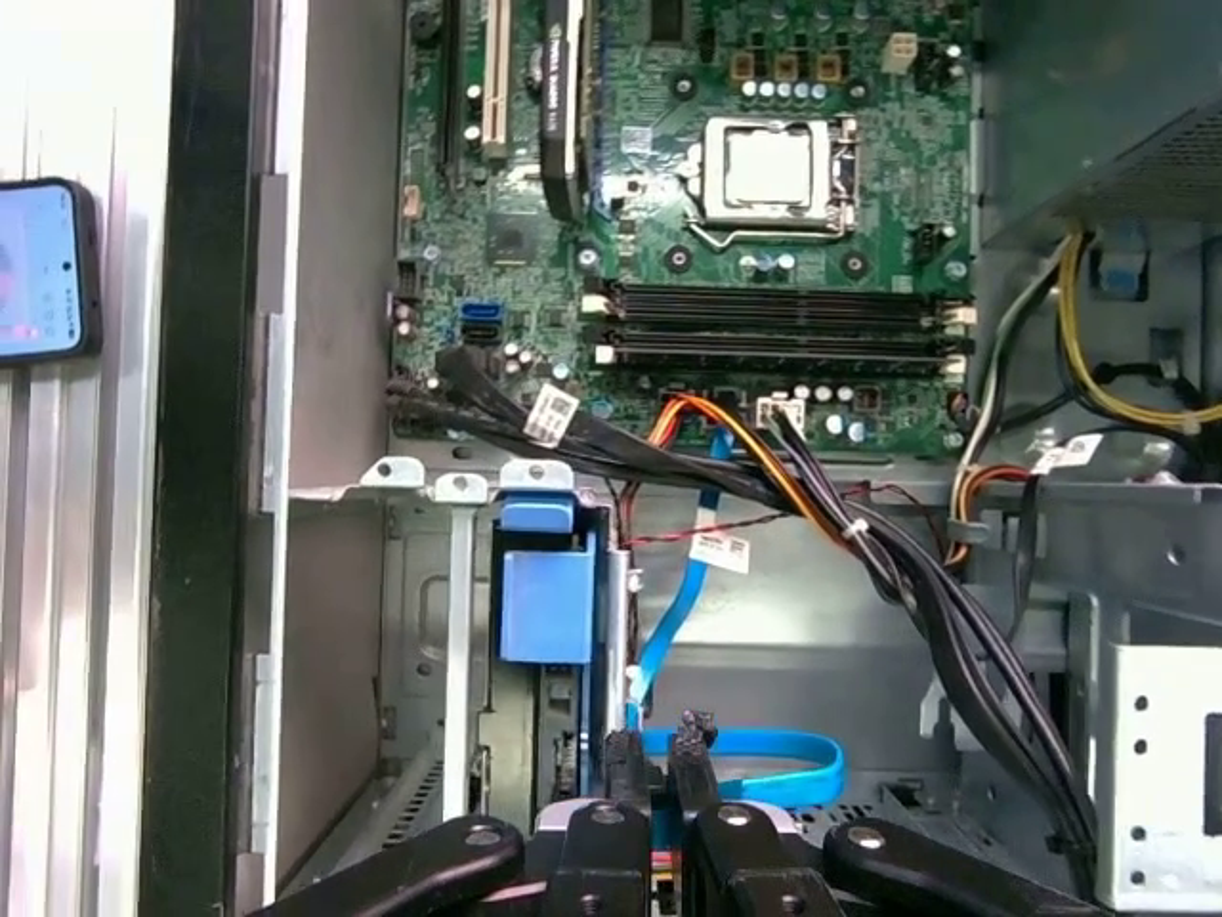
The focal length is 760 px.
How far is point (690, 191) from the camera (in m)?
0.32
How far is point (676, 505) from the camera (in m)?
0.33
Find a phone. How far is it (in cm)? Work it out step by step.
Pixel: (44, 270)
Opposite edges: (51, 178), (51, 360)
Size in pixels = 360 − 178 = 182 px
Real size ≈ 7.9 cm
Distance from the camera = focal length × real size ÷ size in pixels = 760 × 7.9 ÷ 182 = 33.0 cm
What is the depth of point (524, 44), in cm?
31.9
